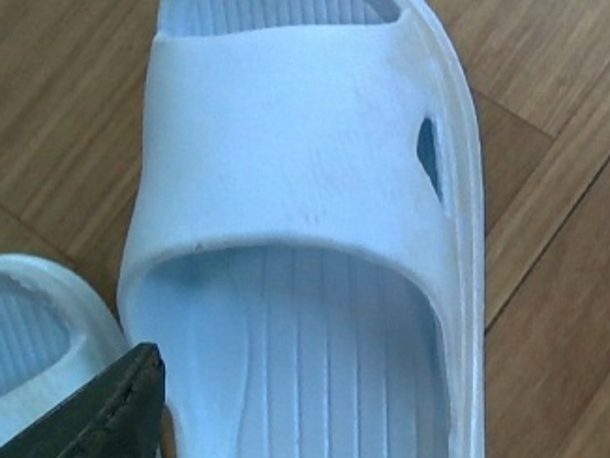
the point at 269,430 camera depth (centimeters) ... 21.7
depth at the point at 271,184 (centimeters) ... 18.3
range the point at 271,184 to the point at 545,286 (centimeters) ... 9.1
